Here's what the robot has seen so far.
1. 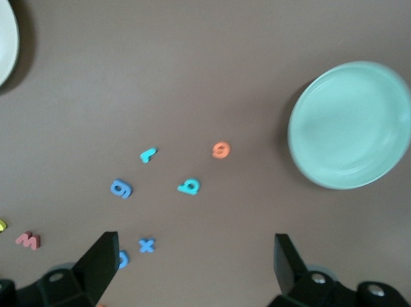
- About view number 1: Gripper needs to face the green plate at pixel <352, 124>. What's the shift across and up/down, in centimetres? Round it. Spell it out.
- right: twenty-three centimetres and up: six centimetres
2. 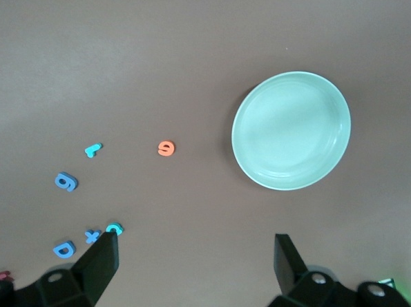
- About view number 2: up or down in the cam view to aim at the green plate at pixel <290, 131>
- up
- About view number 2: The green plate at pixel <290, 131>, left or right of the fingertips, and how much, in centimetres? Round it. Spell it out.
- right: fourteen centimetres
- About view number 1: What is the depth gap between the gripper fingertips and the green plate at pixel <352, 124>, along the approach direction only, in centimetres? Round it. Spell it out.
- twenty-seven centimetres
